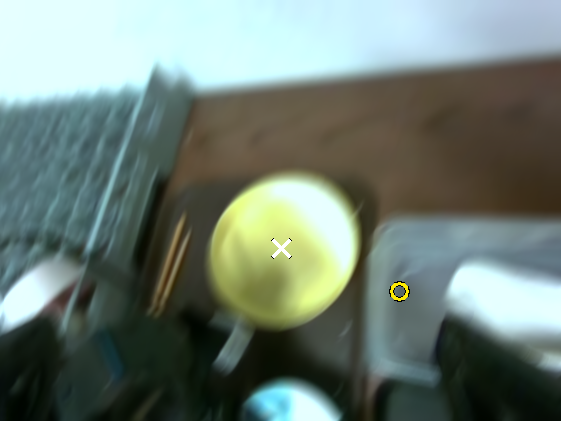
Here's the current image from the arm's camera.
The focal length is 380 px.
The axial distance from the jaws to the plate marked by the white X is 13.6 inches.
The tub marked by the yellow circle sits 16.0 inches from the camera.
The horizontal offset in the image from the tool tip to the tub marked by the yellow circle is 6.5 inches right.
